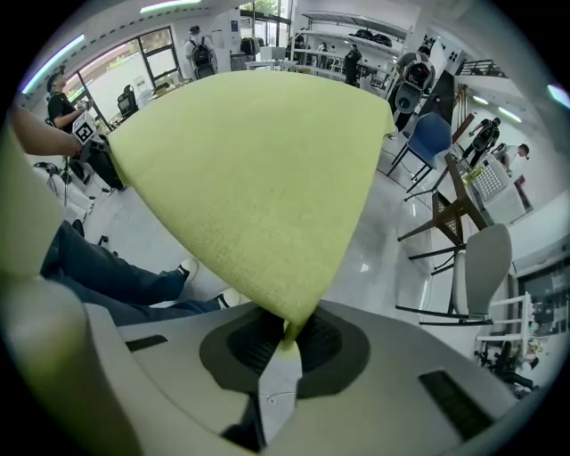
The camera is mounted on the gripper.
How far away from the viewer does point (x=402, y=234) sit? ~106cm
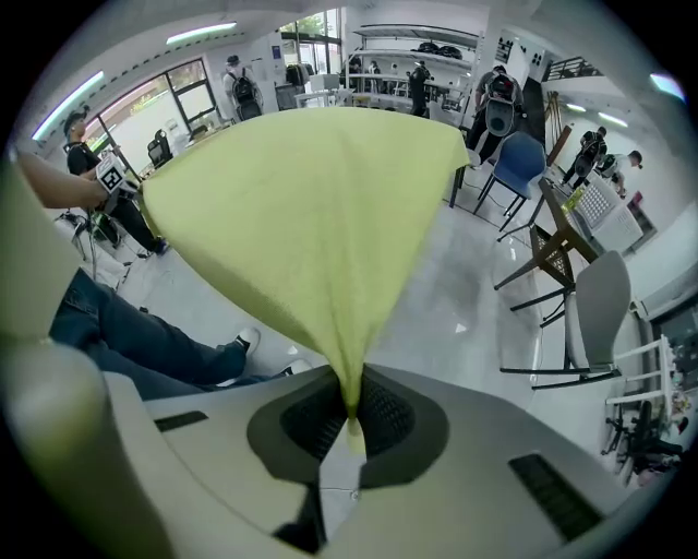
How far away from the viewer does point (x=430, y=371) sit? ~82cm
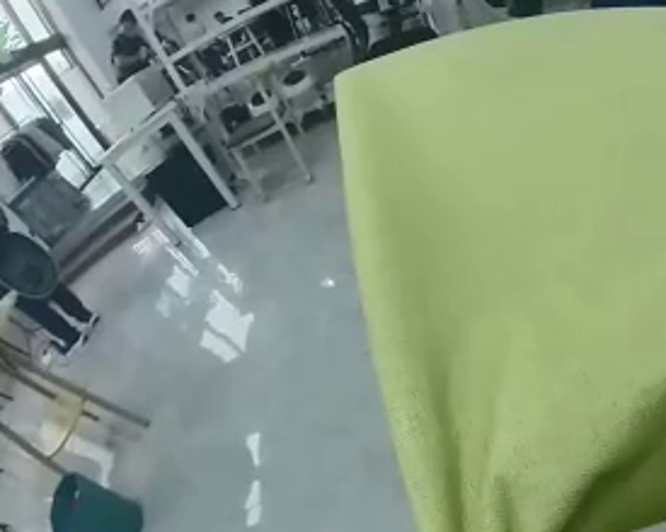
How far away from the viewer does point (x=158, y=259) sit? ~300cm
